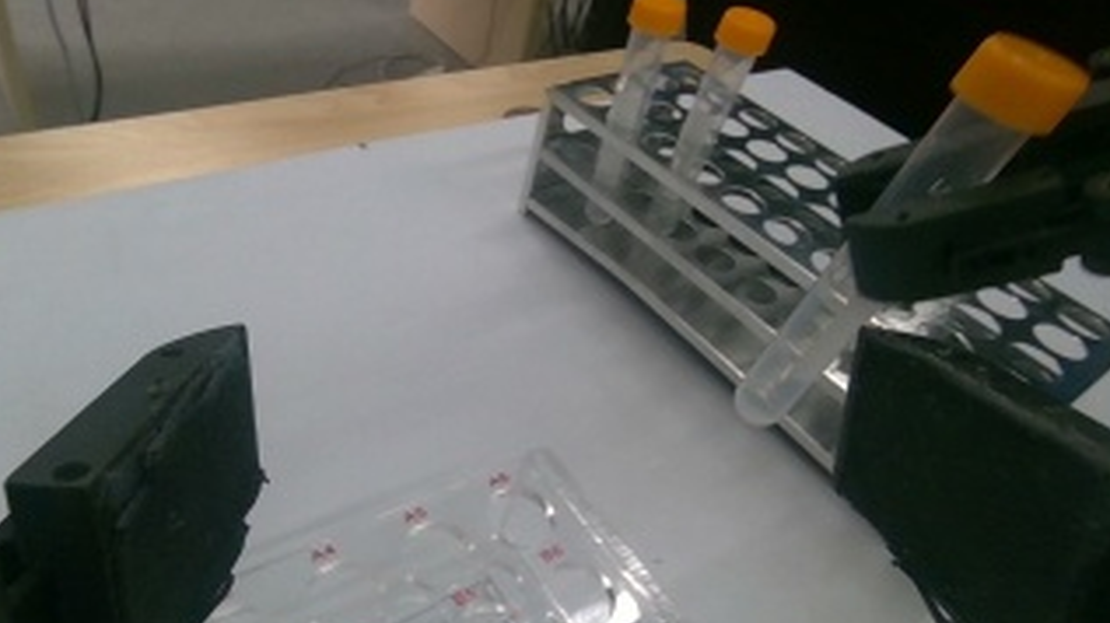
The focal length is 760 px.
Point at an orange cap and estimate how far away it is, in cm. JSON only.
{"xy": [1017, 82], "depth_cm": 14.6}
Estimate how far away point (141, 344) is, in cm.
30.3
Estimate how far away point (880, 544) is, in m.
0.291
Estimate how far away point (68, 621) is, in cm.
6.7
